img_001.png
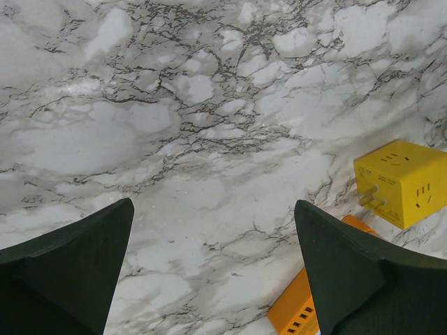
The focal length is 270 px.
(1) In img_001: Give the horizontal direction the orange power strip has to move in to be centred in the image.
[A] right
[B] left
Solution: B
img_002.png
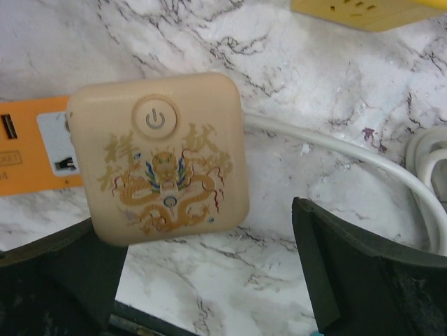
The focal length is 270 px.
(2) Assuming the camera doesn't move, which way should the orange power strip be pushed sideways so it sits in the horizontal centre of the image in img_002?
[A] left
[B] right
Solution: B
